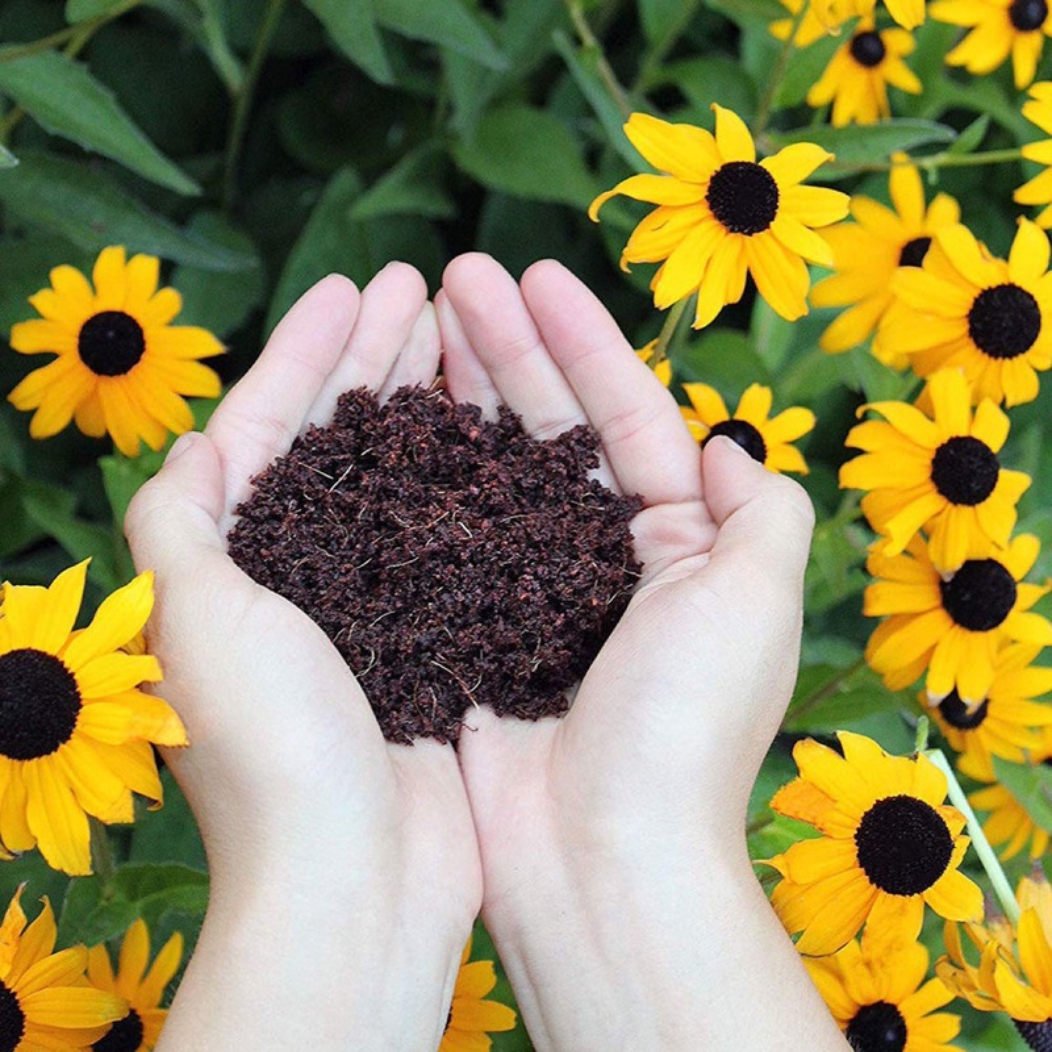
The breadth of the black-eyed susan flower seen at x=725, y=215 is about 7 cm.
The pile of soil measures 10 cm across.
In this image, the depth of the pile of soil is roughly 58 cm.
